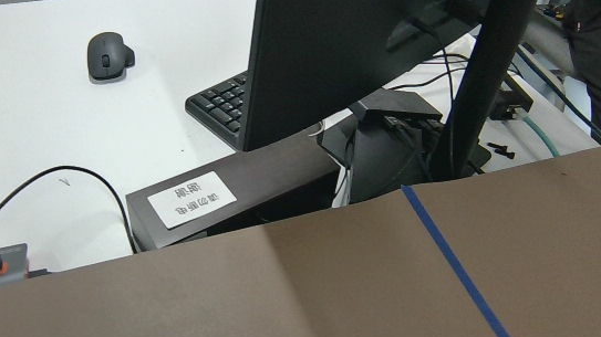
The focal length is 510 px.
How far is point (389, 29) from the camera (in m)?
0.50
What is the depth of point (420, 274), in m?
0.43
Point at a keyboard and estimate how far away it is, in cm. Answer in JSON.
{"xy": [216, 106], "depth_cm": 72.6}
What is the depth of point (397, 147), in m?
0.64
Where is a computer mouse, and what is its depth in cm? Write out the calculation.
Pixel: (110, 56)
Endpoints: (87, 57), (134, 57)
Span in pixels = 134 - 87 = 47 px
Actual span ≈ 7.0 cm
Distance from the camera = focal length · actual span / span in pixels = 510 · 7.0 / 47 = 76.0 cm
